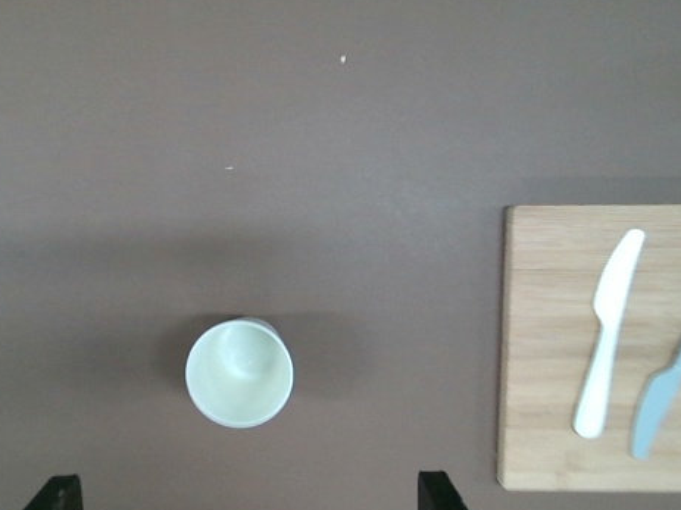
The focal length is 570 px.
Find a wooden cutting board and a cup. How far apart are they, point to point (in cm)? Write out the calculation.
Wooden cutting board: pixel (559, 247), depth: about 45.5 cm
Cup: pixel (240, 368), depth: about 47.1 cm
Offset across the image: about 27.6 cm
Depth offset = 47.1 - 45.5 = 1.6 cm
Straight-line distance = sqrt(offset across the image^2 + depth offset^2) = sqrt(27.6^2 + 1.6^2) = 27.6 cm
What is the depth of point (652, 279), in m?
0.455
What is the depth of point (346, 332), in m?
0.480
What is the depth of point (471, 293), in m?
0.474
